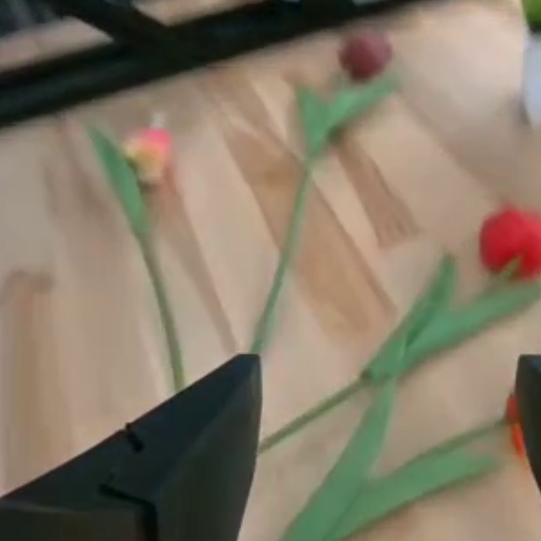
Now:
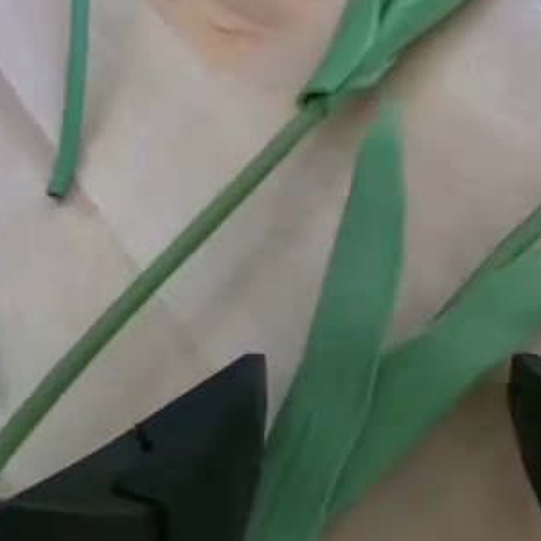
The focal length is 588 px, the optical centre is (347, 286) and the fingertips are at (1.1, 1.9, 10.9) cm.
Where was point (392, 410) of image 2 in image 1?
[358, 509]
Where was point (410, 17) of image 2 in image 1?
[419, 350]
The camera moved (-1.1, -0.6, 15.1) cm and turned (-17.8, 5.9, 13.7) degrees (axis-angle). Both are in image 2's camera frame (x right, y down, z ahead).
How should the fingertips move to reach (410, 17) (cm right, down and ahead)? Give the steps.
Same point in image 1: (419, 350)
Lens distortion: small
Corrected for the turn = (419, 350) rotated by (17.8, -5.9, -13.7) degrees = (350, 155)
Shift in y = 155 - 17 = 138 px
Pixels from centre = 155 - 286 = -131 px
Depth = (focal length * move down - pixels from centre * move ahead) / shift = (588 * (-0.6) - (-131) * 15.1) / 138 = (-352.8 - (-1978.1)) / 138 = 1625.3 / 138 = 11.8 cm
Right of the camera = (x - centre x) * depth / focal length = (410 - 347) * 11.8 / 588 = 1.3 cm
Down from the camera = (y - centre y) * depth / focal length = (17 - 286) * 11.8 / 588 = -5.4 cm
Offset = (right, down, depth) - fingertips = (1.3, -5.4, 11.8) - (1.1, 1.9, 10.9) = (0.2, -7.3, 0.9) cm
Between the fingers? no
